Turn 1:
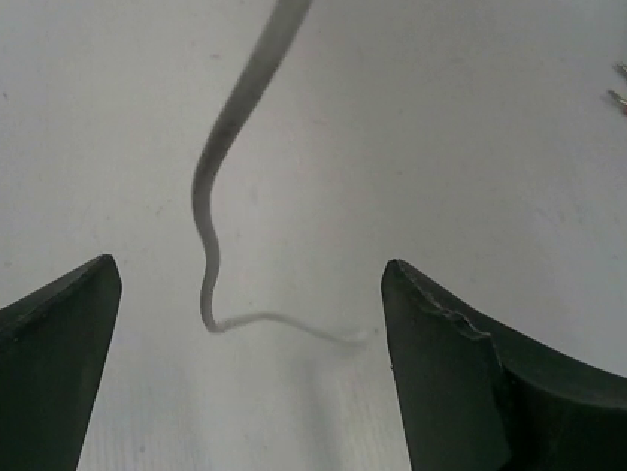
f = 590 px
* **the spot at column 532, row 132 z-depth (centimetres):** 34.5
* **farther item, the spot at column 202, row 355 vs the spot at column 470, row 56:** spot at column 470, row 56
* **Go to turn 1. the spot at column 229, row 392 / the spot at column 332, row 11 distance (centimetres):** 25.0
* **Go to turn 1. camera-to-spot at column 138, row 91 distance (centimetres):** 35.7
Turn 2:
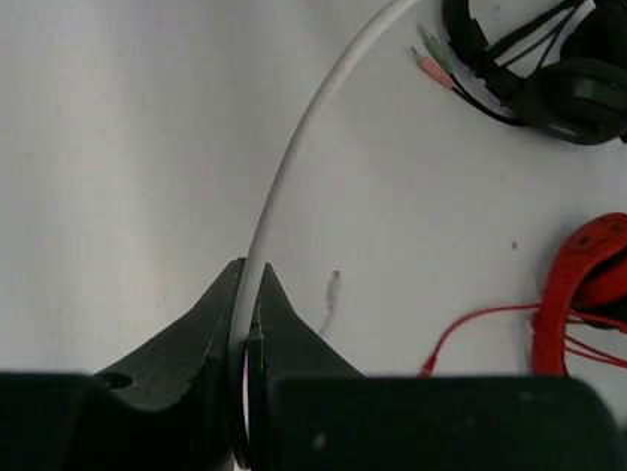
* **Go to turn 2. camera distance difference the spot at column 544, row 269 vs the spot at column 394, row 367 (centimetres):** 6.6
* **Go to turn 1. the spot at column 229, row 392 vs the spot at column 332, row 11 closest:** spot at column 229, row 392
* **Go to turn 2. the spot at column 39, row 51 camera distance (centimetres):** 35.5
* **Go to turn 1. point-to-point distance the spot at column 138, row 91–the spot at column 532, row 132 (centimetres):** 23.9
